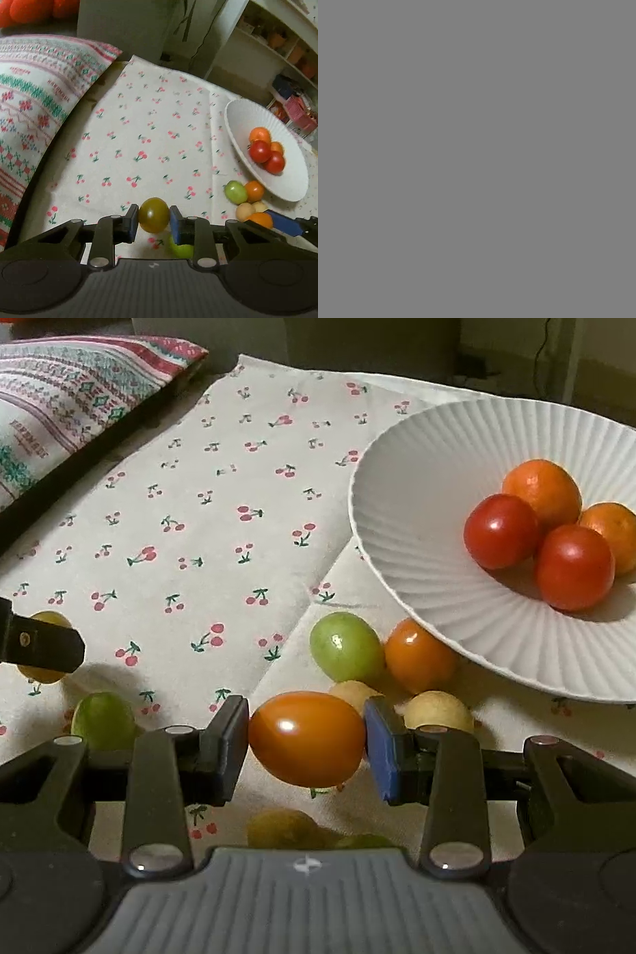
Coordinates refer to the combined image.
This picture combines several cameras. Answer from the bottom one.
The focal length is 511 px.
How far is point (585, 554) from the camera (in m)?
0.20
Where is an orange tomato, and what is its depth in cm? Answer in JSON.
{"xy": [309, 737], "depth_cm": 13.0}
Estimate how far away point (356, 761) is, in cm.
13.3
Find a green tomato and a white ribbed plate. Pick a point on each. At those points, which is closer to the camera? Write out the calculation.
Green tomato: at (344, 645), depth ≈ 20.4 cm
White ribbed plate: at (411, 480), depth ≈ 25.6 cm
Comparison: 20.4 < 25.6
Closer: green tomato
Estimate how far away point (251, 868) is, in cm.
5.5
